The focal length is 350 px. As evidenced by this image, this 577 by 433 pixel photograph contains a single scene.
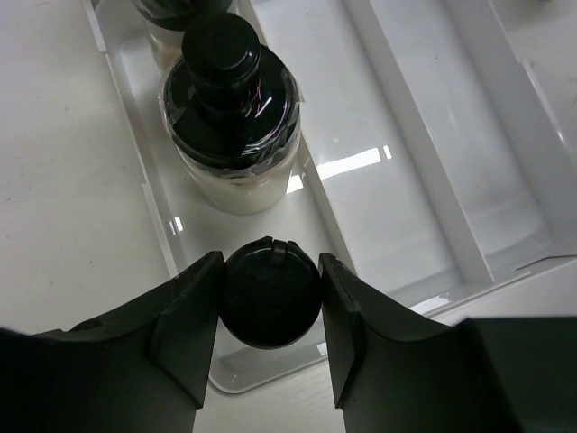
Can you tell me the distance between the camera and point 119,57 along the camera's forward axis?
255 millimetres

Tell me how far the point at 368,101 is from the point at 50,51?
243 mm

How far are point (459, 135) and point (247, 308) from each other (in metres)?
0.23

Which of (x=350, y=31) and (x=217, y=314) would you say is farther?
(x=350, y=31)

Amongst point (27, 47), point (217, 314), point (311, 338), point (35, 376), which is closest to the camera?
point (35, 376)

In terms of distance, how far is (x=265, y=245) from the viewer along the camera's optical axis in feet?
0.46

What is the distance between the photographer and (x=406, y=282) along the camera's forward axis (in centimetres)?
25.0

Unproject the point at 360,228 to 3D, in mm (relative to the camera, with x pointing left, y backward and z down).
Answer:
(-56, -253, 5)

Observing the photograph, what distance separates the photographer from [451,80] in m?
0.27

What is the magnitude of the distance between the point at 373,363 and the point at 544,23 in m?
0.36

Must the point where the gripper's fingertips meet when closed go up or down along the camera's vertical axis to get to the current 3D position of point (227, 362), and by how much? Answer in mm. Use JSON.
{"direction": "down", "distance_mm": 78}

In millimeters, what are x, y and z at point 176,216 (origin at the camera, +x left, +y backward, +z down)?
(74, -247, -3)

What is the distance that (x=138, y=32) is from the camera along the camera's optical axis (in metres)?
0.26

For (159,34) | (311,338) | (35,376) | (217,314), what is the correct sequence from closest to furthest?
(35,376), (217,314), (159,34), (311,338)

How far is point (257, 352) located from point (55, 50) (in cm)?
26.8

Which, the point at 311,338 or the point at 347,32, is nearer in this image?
the point at 311,338

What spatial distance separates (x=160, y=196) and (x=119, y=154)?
0.144ft

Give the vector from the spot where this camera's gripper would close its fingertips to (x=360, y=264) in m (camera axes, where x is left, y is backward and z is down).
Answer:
(-0.060, -0.100, 0.014)

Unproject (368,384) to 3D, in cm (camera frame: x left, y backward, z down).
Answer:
(-1.7, -6.8, 3.2)

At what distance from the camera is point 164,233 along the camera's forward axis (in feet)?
0.81

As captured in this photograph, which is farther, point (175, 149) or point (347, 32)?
point (347, 32)

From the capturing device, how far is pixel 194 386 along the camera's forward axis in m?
0.10

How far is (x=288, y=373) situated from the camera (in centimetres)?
23.4

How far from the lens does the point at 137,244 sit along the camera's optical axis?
0.24m

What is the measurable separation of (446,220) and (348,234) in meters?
0.07

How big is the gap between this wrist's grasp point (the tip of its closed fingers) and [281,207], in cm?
10.6

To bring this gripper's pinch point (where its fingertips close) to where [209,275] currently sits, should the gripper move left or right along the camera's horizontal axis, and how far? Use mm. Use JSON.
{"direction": "left", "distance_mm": 21}
